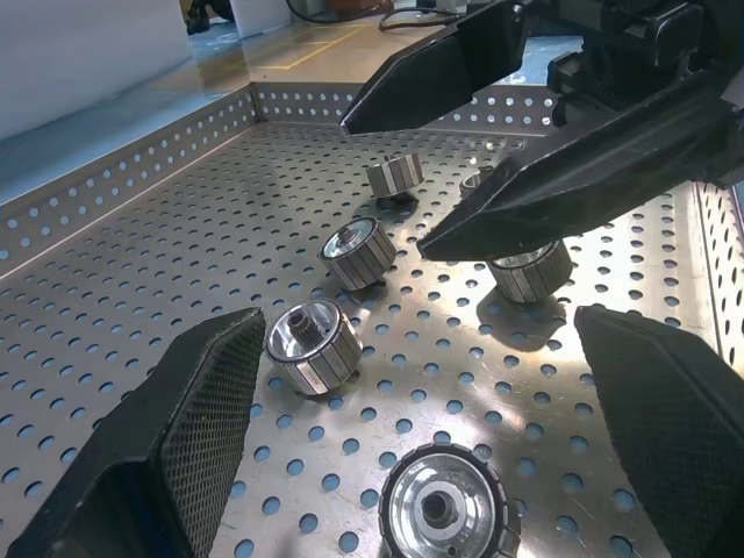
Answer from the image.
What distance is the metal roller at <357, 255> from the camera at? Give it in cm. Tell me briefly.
In camera coordinates, the metal roller at <357, 255> has a depth of 22.3 cm.

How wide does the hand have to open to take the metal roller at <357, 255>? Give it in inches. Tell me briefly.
To fit around the metal roller at <357, 255>, the fingers should spread 1.3 in.

